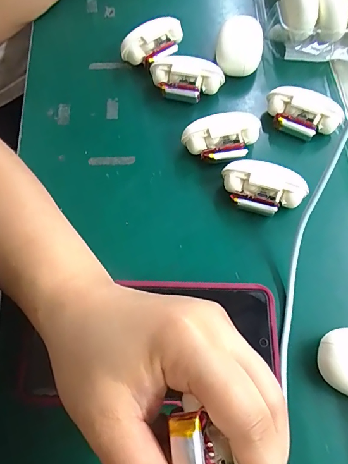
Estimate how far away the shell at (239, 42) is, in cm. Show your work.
Opposite edges: (239, 15), (239, 77)
True size ~ 5.9 cm
Apparent size = 77 - 15 = 62 px
Focal length ~ 370 px
Distance from the camera = focal length * true size / apparent size = 370 * 5.9 / 62 = 35.2 cm
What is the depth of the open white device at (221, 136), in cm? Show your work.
Opposite edges: (181, 143), (261, 123)
True size ~ 6.9 cm
Apparent size = sqrt((261 - 181)**2 + (143 - 123)**2) = 82 px
Distance from the camera = focal length * true size / apparent size = 370 * 6.9 / 82 = 31.1 cm
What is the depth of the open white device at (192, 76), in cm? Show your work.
Opposite edges: (149, 68), (224, 83)
True size ~ 7.0 cm
Apparent size = sqrt((224 - 149)**2 + (83 - 68)**2) = 76 px
Distance from the camera = focal length * true size / apparent size = 370 * 7.0 / 76 = 34.1 cm
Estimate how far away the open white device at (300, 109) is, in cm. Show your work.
Opposite edges: (266, 95), (341, 124)
True size ~ 7.0 cm
Apparent size = sqrt((341 - 266)**2 + (124 - 95)**2) = 80 px
Distance from the camera = focal length * true size / apparent size = 370 * 7.0 / 80 = 32.4 cm
